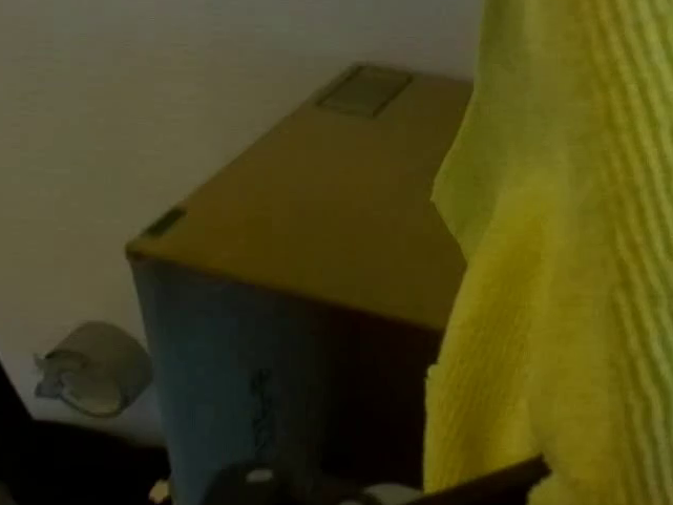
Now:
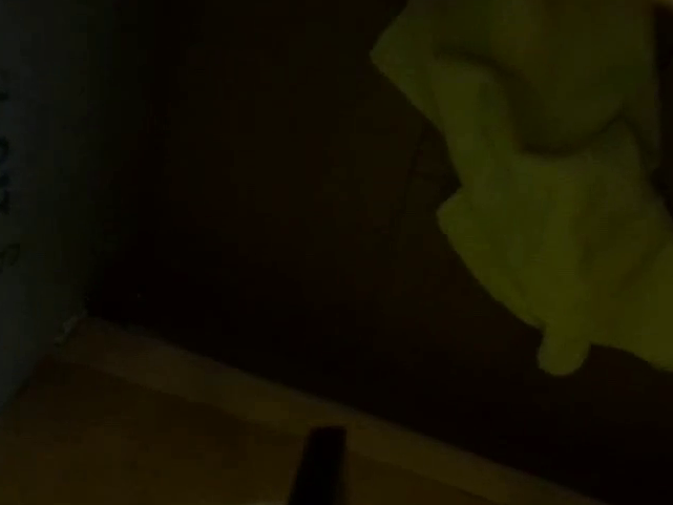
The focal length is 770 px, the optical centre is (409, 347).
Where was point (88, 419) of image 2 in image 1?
out of view
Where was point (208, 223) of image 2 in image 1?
[400, 377]
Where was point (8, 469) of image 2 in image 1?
out of view
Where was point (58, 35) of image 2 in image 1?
[295, 306]
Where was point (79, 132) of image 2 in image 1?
[309, 355]
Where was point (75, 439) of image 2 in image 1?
out of view
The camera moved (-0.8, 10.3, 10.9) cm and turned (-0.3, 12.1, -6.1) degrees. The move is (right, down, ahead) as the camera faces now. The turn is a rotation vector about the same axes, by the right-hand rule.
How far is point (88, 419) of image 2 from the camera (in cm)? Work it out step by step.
Match in image 1: out of view, so can't triangulate
Depth by eye: about 45.7 cm
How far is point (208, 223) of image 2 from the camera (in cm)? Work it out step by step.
Match in image 1: (400, 377)
Lens distortion: small
With the camera's turn undone = (400, 377) rotated by (0.3, -12.1, 6.1) degrees = (232, 364)
Disparity in y = 364 - 223 = 141 px
Pixels from centre = 364 - 347 = 17 px
Depth = (focal length * move down - pixels from centre * move ahead) / disparity = (770 * 10.3 - 17 * 10.9) / 141 = (7931 - 185.3) / 141 = 7745.7 / 141 = 54.9 cm
